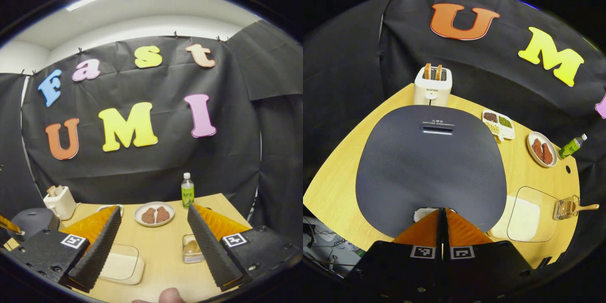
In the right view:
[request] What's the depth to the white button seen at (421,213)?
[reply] Around 13.1 cm.
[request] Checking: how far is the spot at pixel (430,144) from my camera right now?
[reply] Around 18.4 cm.
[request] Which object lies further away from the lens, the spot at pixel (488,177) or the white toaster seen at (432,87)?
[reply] The white toaster seen at (432,87).
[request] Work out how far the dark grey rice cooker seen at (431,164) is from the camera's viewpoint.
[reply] Around 17.1 cm.
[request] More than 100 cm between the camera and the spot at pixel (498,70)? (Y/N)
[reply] N.
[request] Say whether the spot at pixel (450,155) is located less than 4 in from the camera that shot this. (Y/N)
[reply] N.
